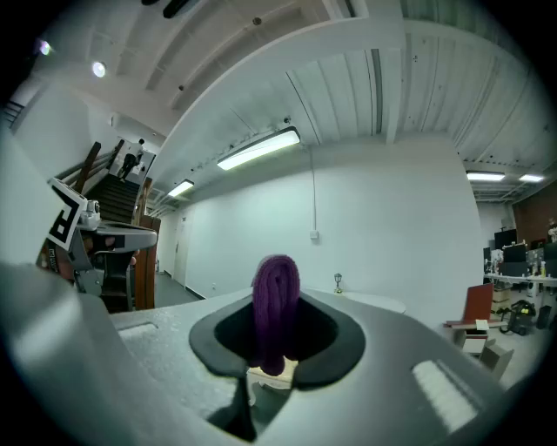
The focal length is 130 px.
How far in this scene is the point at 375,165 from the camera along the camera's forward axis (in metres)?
1.19

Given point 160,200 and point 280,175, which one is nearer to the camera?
point 280,175

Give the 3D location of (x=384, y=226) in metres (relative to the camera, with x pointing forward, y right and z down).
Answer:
(1.043, 1.007, 0.036)

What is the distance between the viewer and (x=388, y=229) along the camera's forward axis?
3.327 feet

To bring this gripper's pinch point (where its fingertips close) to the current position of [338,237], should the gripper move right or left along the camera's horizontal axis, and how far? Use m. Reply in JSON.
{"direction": "right", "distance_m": 0.619}

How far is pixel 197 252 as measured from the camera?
2.54 m

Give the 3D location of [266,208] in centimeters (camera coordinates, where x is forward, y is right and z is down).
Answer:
(180.3, -15.0, -18.9)

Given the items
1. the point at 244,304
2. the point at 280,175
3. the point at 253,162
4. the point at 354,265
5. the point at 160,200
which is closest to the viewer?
the point at 244,304

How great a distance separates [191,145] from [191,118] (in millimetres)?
532

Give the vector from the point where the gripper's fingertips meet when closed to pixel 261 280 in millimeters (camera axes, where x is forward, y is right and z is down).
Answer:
(-24, -4, -14)

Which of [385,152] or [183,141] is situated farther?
[183,141]

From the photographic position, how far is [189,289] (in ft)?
7.96

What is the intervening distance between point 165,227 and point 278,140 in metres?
5.33

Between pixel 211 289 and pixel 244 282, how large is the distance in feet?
2.91

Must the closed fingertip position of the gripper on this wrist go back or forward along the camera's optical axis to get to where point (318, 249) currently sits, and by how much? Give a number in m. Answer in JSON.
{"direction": "forward", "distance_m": 1.226}

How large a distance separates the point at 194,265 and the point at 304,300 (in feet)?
10.33

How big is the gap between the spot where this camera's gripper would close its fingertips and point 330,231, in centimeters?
132.6

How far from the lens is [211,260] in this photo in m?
2.21

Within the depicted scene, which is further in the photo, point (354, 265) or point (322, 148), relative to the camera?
point (322, 148)

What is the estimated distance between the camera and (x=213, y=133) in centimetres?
147.9

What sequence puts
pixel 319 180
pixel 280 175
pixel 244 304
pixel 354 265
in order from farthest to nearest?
pixel 280 175 → pixel 319 180 → pixel 354 265 → pixel 244 304

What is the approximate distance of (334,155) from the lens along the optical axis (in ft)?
4.83

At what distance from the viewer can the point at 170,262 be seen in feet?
10.84

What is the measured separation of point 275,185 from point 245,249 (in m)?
1.01

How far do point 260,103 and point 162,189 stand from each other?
3.44 meters

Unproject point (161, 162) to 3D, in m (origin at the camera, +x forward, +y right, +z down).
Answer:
(1.918, -2.246, -1.158)

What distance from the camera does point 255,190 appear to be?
6.571 ft
